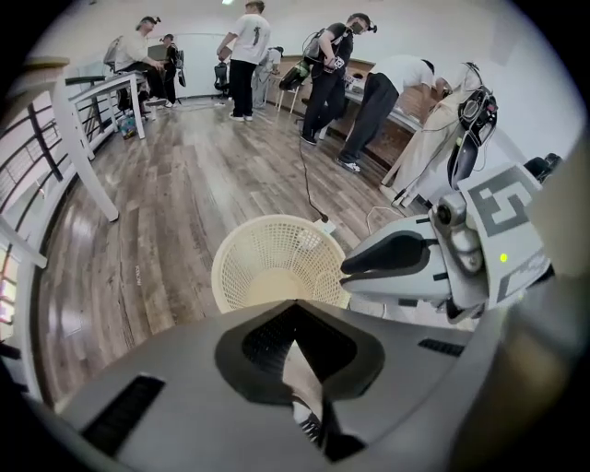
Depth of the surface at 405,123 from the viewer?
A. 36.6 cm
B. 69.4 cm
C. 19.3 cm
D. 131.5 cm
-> D.
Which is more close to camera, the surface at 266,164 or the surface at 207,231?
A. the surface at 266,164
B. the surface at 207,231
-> B.
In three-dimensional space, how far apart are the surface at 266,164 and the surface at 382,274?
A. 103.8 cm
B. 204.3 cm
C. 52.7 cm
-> A.
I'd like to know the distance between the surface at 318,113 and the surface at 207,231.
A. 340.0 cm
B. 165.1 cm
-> B.
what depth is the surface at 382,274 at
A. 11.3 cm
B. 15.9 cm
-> A.
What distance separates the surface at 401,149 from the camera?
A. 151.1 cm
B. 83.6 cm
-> A.
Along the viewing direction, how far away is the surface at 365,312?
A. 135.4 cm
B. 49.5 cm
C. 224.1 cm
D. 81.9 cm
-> B.
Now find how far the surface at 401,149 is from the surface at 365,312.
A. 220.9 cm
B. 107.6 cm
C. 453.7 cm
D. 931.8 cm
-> A.
